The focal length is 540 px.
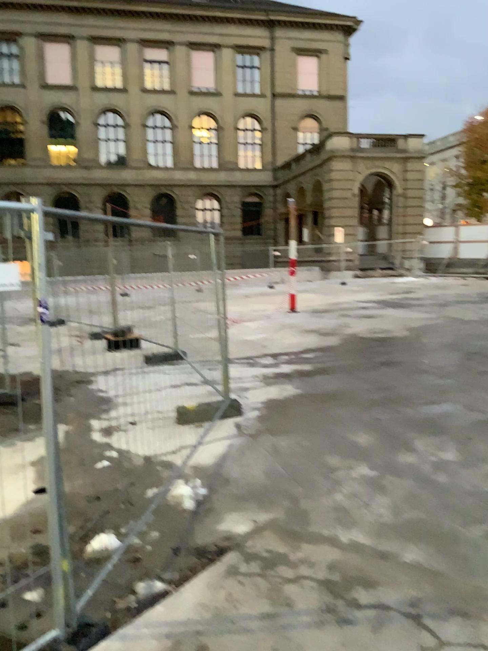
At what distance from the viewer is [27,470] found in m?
4.72

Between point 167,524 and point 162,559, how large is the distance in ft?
1.57

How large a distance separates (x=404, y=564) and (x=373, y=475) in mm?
1206

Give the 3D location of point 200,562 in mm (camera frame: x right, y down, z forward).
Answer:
(-240, 1388, 3078)

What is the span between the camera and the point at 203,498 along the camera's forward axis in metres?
3.96

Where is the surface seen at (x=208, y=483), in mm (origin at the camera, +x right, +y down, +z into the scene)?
(-269, 1284, 4211)

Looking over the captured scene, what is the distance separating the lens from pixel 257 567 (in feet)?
9.78

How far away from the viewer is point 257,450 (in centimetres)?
479

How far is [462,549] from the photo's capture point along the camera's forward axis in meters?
3.09

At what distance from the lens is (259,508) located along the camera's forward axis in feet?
12.3

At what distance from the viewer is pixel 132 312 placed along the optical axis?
3146 mm

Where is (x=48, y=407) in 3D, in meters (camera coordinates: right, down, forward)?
(-0.80, 0.36, 2.21)

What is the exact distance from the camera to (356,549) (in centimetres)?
312

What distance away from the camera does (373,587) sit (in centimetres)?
273
